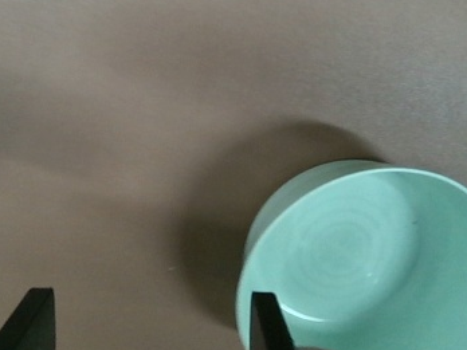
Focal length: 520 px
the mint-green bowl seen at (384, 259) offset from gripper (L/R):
11.3 cm to the right
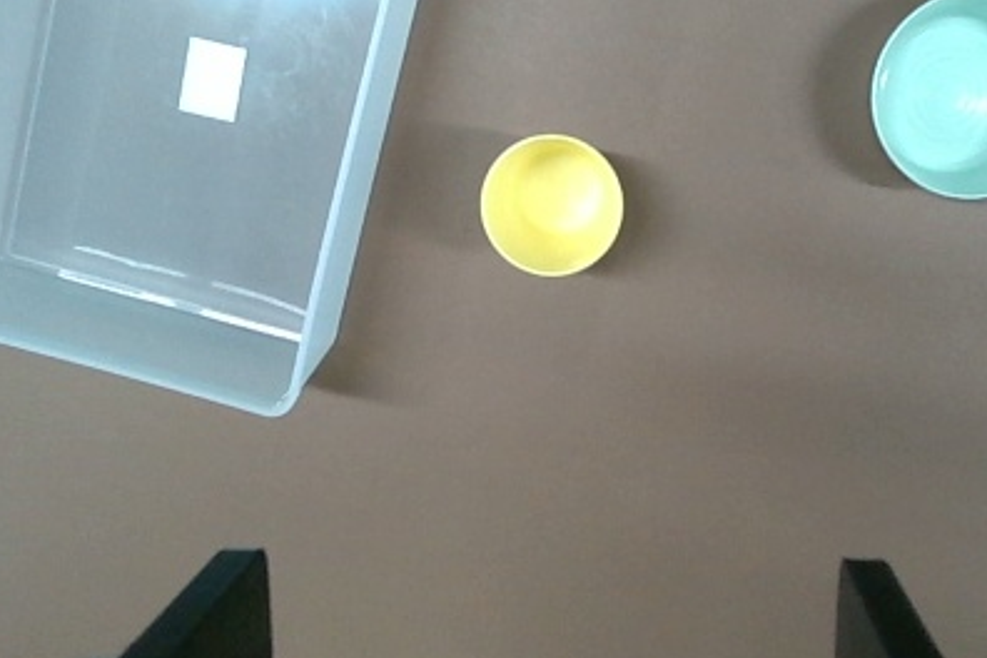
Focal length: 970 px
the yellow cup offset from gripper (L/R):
3.2 cm to the left
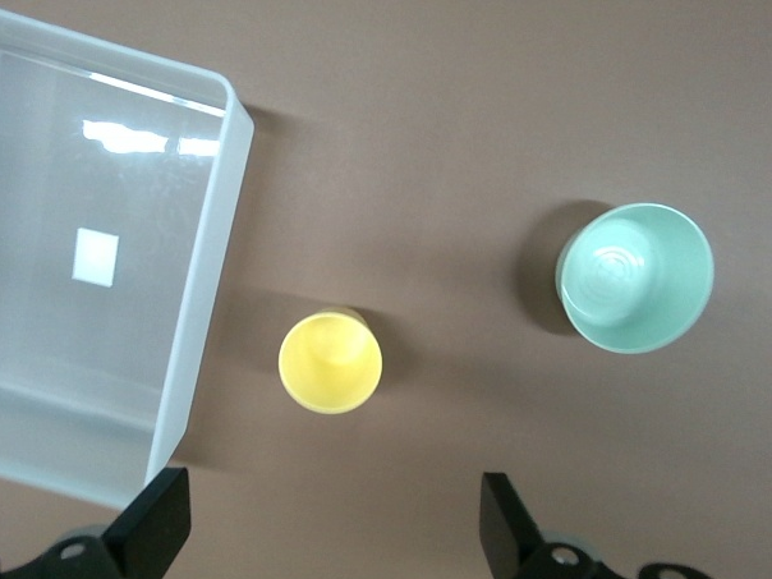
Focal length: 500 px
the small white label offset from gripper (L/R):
22.7 cm to the left
